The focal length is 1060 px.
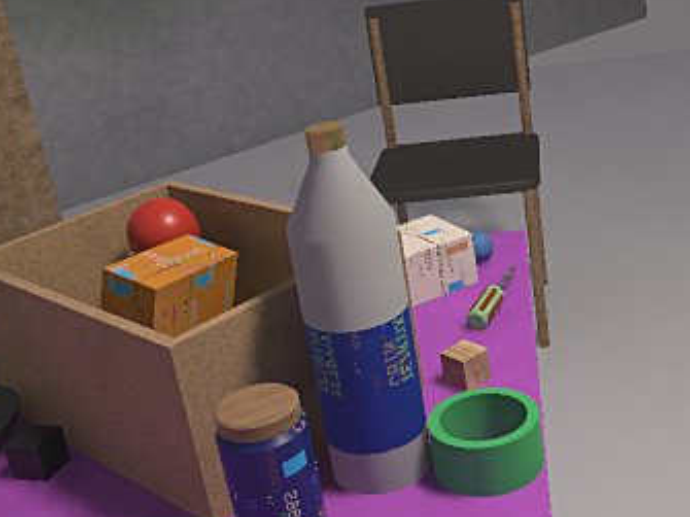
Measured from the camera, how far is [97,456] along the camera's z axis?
1026 mm

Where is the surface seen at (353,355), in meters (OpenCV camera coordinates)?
(0.007, 0.077, 0.848)

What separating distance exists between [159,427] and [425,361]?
0.312m

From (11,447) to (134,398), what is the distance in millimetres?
169

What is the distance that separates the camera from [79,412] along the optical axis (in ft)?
3.342

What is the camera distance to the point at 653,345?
2609mm

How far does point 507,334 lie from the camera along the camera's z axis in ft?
3.690

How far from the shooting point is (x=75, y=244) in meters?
1.179

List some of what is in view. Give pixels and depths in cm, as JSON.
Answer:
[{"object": "block", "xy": [38, 452], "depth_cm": 99.9}, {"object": "bottle", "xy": [357, 322], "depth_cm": 83.7}, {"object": "jar", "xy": [272, 483], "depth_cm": 77.1}]

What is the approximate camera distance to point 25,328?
103.6 cm

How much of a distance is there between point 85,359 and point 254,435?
0.864 ft

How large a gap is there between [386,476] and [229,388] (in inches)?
5.93

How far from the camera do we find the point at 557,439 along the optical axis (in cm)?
229.9

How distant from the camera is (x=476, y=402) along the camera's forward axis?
3.053ft

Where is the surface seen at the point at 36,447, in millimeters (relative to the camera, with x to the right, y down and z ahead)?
(-281, 173, 998)
